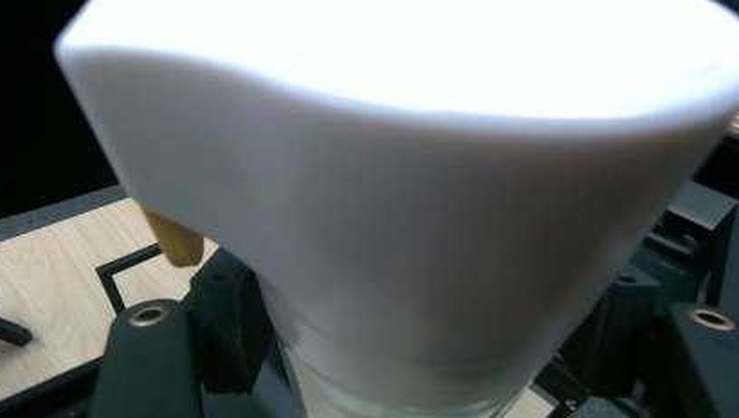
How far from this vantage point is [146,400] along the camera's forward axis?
0.051 meters

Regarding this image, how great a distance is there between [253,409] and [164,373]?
0.421 m

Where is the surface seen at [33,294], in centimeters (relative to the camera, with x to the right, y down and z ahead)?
(-41.4, 10.6, 47.8)

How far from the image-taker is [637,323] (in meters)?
0.073

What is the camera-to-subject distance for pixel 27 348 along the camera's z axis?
42.4 cm

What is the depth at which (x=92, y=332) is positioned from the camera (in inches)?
17.70

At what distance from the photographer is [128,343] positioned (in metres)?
0.061

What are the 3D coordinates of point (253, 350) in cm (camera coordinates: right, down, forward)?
(-2.3, 2.9, 7.9)

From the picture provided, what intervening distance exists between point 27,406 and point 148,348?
0.019m

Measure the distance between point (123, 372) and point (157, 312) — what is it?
1.5 cm

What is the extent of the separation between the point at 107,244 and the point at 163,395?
621 mm

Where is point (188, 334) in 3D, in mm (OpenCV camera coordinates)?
(-30, 20, 63)

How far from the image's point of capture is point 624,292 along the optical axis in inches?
2.80

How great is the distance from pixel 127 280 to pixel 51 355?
0.129 m

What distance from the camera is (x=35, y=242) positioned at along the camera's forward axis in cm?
54.0

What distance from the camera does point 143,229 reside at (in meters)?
0.595

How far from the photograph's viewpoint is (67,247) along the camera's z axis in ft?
1.784
